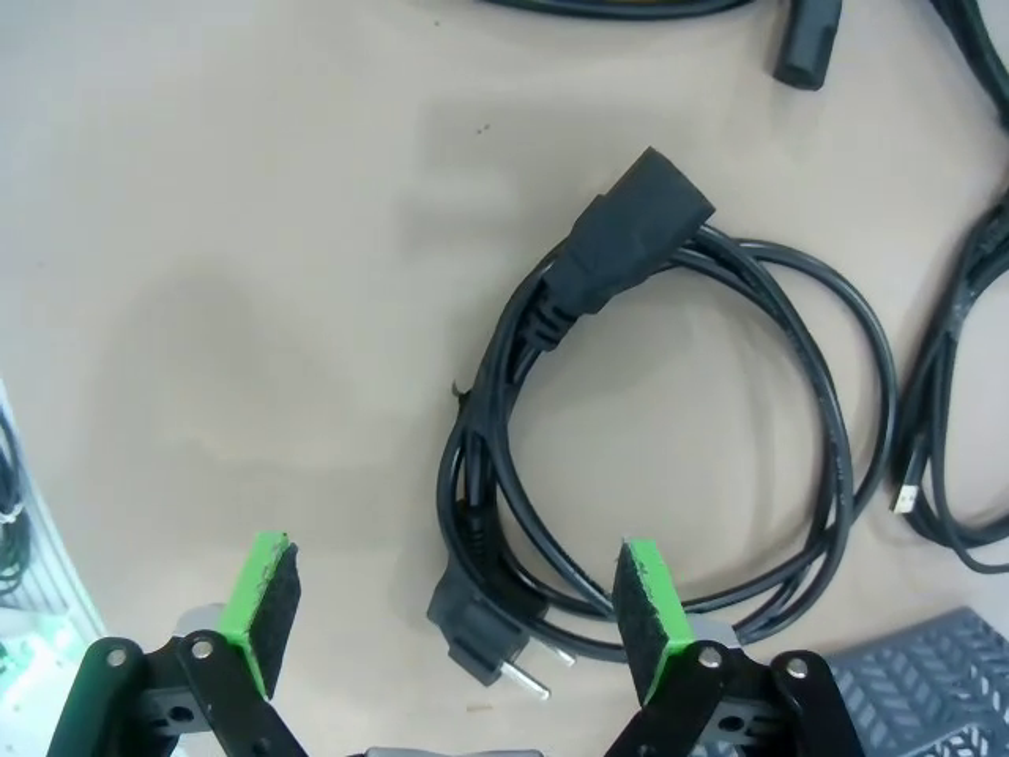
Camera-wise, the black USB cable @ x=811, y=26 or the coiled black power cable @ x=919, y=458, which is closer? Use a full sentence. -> From the camera's viewpoint, the closer of the black USB cable @ x=811, y=26 and the coiled black power cable @ x=919, y=458 is the black USB cable.
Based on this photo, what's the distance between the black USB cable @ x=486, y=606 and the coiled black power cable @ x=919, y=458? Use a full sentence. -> Measured in 3D, the distance from the black USB cable @ x=486, y=606 to the coiled black power cable @ x=919, y=458 is 6.8 in.
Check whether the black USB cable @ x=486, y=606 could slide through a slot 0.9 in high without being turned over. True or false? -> false
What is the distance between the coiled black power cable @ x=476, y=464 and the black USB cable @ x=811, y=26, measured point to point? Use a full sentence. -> Going straight from the coiled black power cable @ x=476, y=464 to the black USB cable @ x=811, y=26 covers 6.7 in.
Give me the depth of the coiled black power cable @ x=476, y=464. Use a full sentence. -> Looking through the camera, the coiled black power cable @ x=476, y=464 is about 6.9 in away.
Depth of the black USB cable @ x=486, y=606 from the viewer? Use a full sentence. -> Along the camera's viewing axis, the black USB cable @ x=486, y=606 is 7.0 in out.
